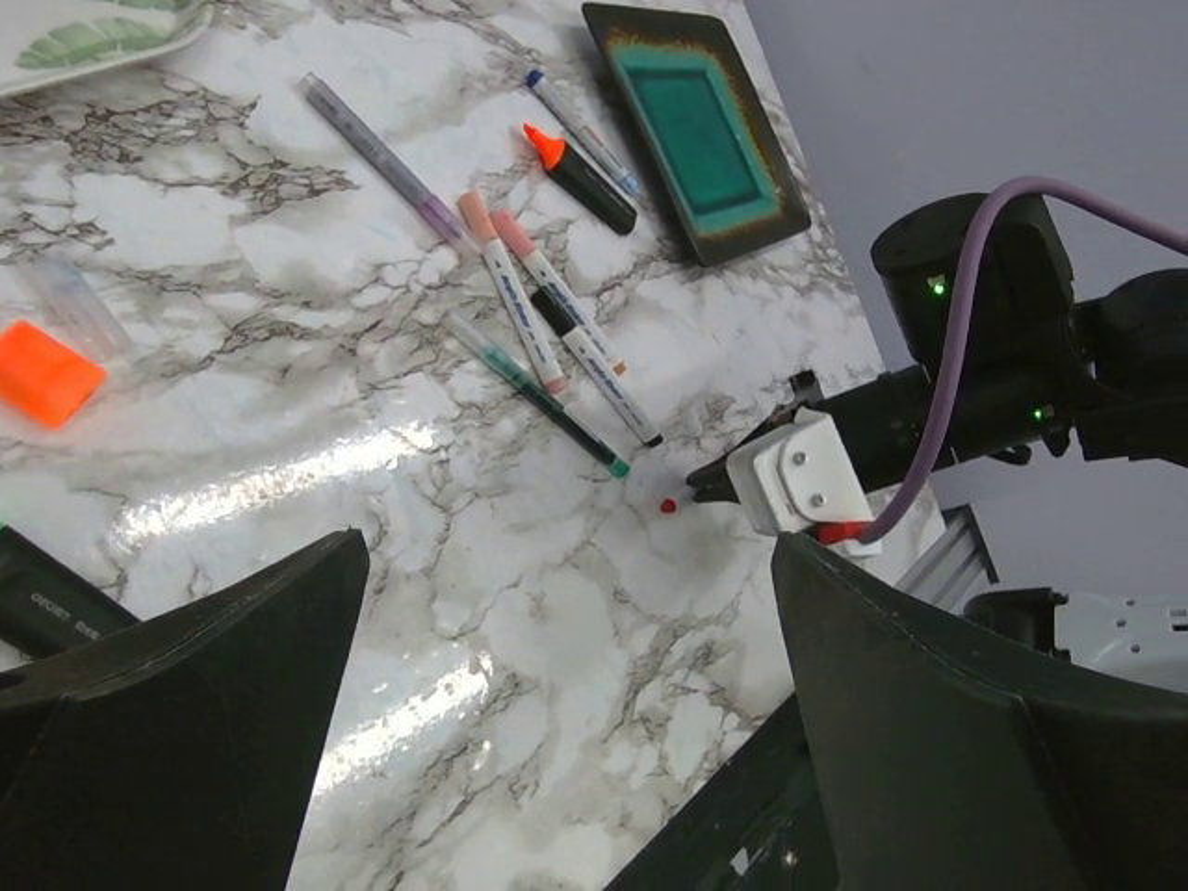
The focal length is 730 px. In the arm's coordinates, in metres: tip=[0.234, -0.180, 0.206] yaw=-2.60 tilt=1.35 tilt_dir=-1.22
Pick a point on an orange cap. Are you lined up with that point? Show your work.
Orange cap: pixel (47, 379)
Where the gripper would land if it went straight down: (256, 648)
Gap right in the picture ≈ -0.089 m
Gap up in the picture ≈ 0.079 m
Picture right, in the arm's axes = (cos(yaw), sin(yaw)) = (cos(-2.60), sin(-2.60)) = (-0.857, -0.516)
Picture up, in the arm's axes = (-sin(yaw), cos(yaw)) = (0.516, -0.857)
Move = gap right × picture right + gap up × picture up = -0.089 × (-0.857, -0.516) + 0.079 × (0.516, -0.857) = (0.117, -0.022) m
Target = tip + move = (0.234, -0.180) + (0.117, -0.022) = (0.351, -0.202) m
Distance to move = √(0.117² + (-0.022)²) = 0.119 m
Lined up (within 0.02 m)? 0.119 ≥ 0.02, so no
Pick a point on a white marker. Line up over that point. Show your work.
White marker: pixel (472, 205)
Where the gripper would land if it went straight down: (256, 648)
Gap right in the picture ≈ 0.068 m
Gap up in the picture ≈ 0.249 m
Picture right, in the arm's axes = (cos(yaw), sin(yaw)) = (cos(-2.60), sin(-2.60)) = (-0.857, -0.516)
Picture up, in the arm's axes = (-sin(yaw), cos(yaw)) = (0.516, -0.857)
Move = gap right × picture right + gap up × picture up = 0.068 × (-0.857, -0.516) + 0.249 × (0.516, -0.857) = (0.070, -0.248) m
Target = tip + move = (0.234, -0.180) + (0.070, -0.248) = (0.304, -0.428) m
Distance to move = √(0.070² + (-0.248)²) = 0.258 m
Lined up before the move (within 0.02 m)? 0.258 ≥ 0.02, so no
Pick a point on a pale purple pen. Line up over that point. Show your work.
Pale purple pen: pixel (327, 103)
Where the gripper would land if it went straight down: (256, 648)
Gap right in the picture ≈ -0.020 m, ignoring height (the point only appears right of the landing spot because of the viewpoint)
Gap up in the picture ≈ 0.262 m
Picture right, in the arm's axes = (cos(yaw), sin(yaw)) = (cos(-2.60), sin(-2.60)) = (-0.857, -0.516)
Picture up, in the arm's axes = (-sin(yaw), cos(yaw)) = (0.516, -0.857)
Move = gap right × picture right + gap up × picture up = -0.020 × (-0.857, -0.516) + 0.262 × (0.516, -0.857) = (0.152, -0.214) m
Target = tip + move = (0.234, -0.180) + (0.152, -0.214) = (0.386, -0.394) m
Distance to move = √(0.152² + (-0.214)²) = 0.262 m
Lined up before the move (within 0.02 m)? 0.262 ≥ 0.02, so no
